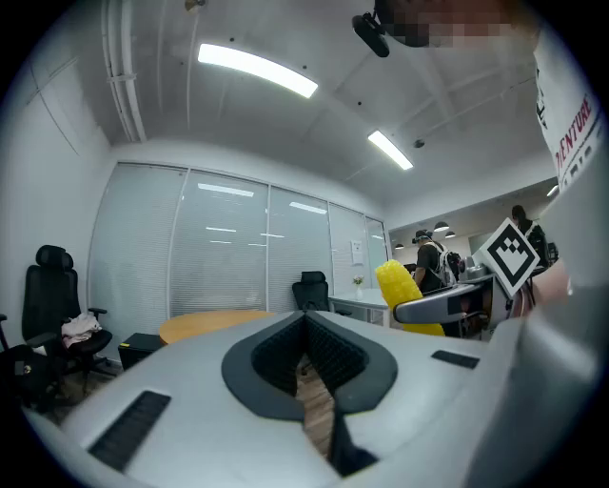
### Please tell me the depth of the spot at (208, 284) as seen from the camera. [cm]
133.7 centimeters or so.

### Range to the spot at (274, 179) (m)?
Somewhere near 2.046 meters.

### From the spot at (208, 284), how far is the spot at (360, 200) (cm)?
~328.1 centimeters

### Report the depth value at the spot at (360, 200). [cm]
316.3 centimeters, roughly.

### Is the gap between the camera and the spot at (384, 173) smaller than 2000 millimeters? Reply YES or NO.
NO

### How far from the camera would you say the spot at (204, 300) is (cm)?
Estimated at 127.3 centimeters.

